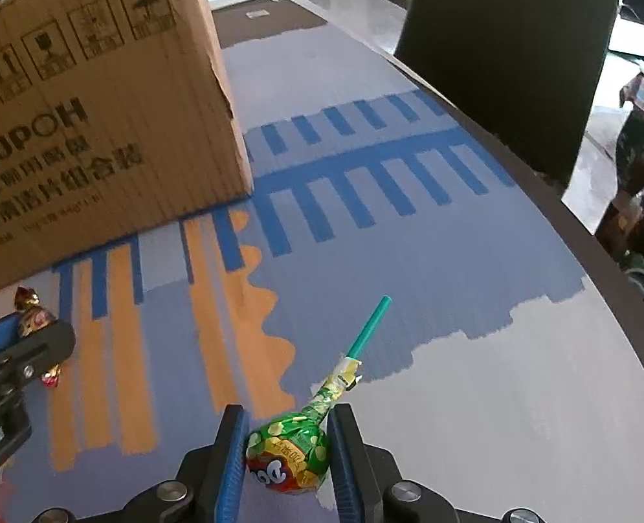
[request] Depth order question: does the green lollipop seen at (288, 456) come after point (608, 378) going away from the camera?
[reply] no
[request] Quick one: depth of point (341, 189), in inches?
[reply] Around 8.8 in.
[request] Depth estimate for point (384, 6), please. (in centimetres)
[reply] Estimated at 256.8 cm.
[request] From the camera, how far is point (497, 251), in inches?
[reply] Approximately 7.5 in.
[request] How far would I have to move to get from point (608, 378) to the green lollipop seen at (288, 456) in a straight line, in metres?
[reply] Close to 0.151 m.
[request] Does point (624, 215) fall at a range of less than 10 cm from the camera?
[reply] no
